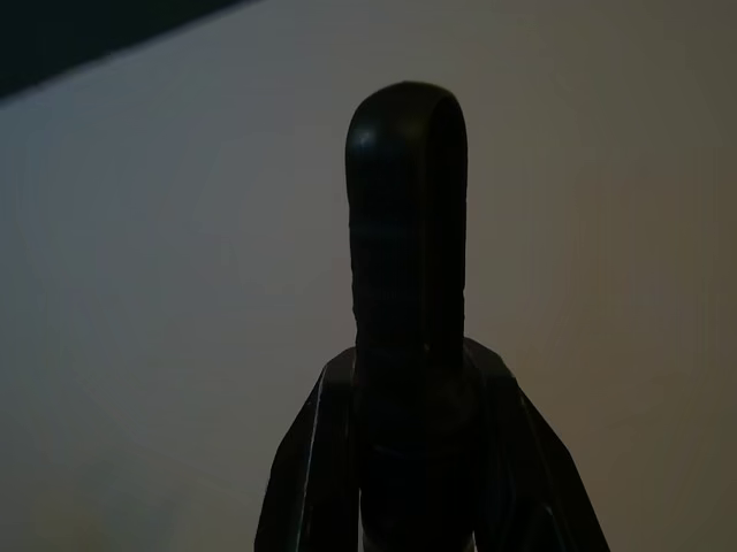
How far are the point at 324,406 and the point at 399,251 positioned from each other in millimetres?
29

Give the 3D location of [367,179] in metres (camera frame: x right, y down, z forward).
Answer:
(0.000, -0.012, 0.062)

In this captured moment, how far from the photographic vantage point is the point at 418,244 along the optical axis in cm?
6.1

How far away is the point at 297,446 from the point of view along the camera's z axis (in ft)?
0.226

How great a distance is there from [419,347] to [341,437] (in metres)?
0.018

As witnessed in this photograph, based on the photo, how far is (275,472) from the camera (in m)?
0.067

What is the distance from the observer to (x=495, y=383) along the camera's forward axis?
0.079 metres

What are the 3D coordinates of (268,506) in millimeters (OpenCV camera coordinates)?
(-14, 32, 63)

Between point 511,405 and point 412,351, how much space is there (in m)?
0.021

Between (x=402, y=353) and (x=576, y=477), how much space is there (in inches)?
1.20

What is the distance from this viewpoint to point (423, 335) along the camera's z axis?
0.215 ft

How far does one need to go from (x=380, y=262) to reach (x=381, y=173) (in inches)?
0.47

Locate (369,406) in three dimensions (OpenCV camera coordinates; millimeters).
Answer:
(0, 20, 70)

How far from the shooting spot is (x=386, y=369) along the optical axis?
0.222ft

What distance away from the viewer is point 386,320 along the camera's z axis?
0.214 feet

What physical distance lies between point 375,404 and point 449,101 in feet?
0.146

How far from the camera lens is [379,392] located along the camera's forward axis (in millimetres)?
69

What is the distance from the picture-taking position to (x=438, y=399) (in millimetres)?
70
